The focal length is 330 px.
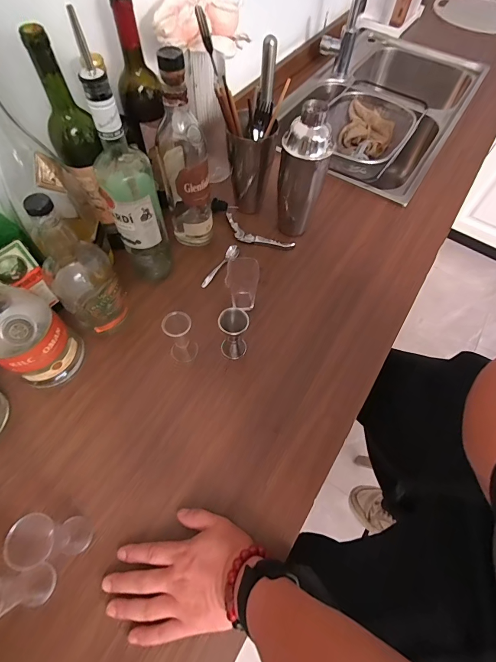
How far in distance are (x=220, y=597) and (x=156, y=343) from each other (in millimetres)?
347

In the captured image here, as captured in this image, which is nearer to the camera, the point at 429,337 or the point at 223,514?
the point at 223,514

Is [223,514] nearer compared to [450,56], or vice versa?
[223,514]

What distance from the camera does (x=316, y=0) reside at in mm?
929

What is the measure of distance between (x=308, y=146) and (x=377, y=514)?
0.783 metres

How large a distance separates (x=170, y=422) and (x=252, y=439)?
124 mm

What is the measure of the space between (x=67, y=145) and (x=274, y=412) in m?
0.488

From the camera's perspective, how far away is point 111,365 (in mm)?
529

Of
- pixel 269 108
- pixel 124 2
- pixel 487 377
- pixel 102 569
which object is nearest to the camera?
pixel 487 377

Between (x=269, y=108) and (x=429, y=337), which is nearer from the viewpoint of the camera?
(x=269, y=108)

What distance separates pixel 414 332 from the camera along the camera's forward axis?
148.1 centimetres

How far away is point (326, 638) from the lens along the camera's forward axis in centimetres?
22.7

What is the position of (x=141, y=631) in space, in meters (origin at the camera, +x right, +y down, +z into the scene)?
(-0.115, 0.325, 0.360)

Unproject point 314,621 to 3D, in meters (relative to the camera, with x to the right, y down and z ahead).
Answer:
(0.050, 0.219, 0.251)

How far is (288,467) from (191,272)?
37.1cm

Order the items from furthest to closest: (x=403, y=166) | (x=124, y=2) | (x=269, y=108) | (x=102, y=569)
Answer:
(x=403, y=166) → (x=269, y=108) → (x=124, y=2) → (x=102, y=569)

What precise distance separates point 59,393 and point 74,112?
15.52 inches

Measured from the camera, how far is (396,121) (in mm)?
926

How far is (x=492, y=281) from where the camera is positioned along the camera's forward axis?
161.6cm

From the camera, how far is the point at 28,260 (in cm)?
47.0

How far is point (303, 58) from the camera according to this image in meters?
0.978

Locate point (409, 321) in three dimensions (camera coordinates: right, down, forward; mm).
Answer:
(728, -44, 1506)

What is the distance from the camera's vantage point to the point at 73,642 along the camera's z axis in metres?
0.372
